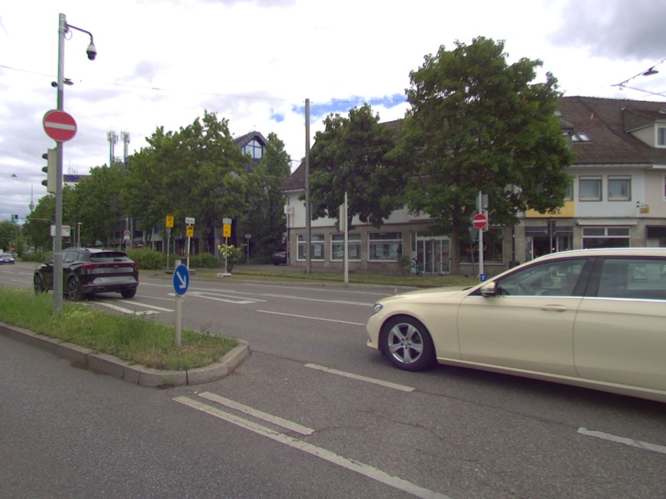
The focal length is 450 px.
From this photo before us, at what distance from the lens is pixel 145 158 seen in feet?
149

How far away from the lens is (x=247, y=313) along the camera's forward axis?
10444 millimetres

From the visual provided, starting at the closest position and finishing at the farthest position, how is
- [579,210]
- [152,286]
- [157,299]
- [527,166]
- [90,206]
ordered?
[152,286], [157,299], [527,166], [579,210], [90,206]

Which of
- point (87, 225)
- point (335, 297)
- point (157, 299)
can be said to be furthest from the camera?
point (87, 225)

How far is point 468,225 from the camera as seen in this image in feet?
72.9

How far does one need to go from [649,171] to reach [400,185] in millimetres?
15148

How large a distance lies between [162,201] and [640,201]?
38612mm

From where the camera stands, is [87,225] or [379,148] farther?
[87,225]

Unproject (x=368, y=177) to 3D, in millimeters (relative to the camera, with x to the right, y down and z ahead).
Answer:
(2233, -4568, 29779)

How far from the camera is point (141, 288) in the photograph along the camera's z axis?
11.9 meters

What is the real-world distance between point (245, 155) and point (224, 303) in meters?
30.6

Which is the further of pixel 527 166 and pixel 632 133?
pixel 632 133

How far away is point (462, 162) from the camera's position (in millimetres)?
21114

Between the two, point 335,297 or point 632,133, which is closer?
point 335,297

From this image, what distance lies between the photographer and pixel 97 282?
11.4 m

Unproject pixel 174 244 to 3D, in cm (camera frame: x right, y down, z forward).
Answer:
(-1992, -59, 5542)

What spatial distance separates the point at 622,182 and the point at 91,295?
3075cm

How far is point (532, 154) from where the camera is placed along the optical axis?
23362 millimetres

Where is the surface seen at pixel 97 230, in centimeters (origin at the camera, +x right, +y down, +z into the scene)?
(-3702, -284, 6836)

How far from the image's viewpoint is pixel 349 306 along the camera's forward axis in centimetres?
1231

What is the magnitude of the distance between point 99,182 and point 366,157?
167 feet

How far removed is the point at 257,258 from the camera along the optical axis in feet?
143

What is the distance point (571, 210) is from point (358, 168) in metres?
13.4
